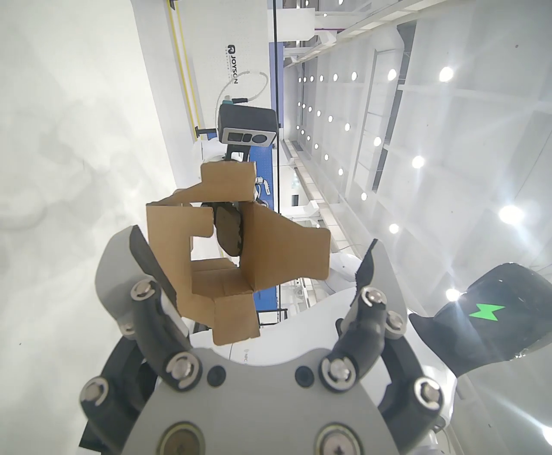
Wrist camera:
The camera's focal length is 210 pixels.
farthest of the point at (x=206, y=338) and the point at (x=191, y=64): The point at (x=191, y=64)
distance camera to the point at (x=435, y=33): 308 centimetres
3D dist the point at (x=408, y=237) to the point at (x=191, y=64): 478 centimetres
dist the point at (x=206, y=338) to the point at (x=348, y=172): 599 centimetres
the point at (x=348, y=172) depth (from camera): 565 centimetres
